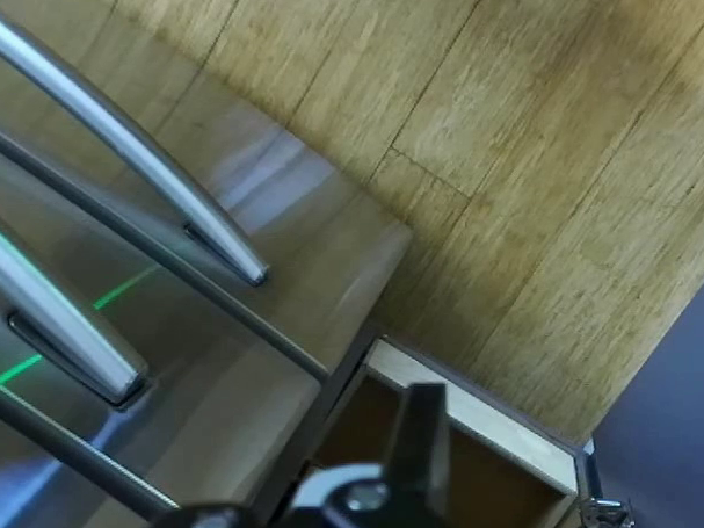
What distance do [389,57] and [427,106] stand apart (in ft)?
0.271

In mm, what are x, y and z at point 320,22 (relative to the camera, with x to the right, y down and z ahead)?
(-37, -328, 1219)

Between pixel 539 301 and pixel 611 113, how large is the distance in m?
0.292

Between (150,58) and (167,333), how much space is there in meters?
0.669

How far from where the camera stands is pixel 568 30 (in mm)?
1160

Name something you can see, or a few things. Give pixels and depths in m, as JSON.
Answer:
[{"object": "low drawer", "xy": [474, 414], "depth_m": 1.100}]

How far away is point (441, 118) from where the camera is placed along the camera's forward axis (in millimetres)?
1217

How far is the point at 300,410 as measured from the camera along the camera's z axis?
59.8 centimetres

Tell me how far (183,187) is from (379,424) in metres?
0.476

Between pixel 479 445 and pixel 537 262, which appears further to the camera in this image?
pixel 537 262

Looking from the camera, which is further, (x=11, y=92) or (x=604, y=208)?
(x=604, y=208)

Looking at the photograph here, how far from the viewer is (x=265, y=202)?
933 mm

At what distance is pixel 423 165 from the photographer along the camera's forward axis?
1236 mm

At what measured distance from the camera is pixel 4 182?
63.0 cm

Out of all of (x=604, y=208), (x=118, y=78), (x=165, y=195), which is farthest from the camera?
(x=604, y=208)

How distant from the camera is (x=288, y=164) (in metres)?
1.113

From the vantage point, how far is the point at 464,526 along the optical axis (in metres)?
1.096

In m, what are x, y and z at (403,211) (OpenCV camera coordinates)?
(0.076, -0.076, 1.257)
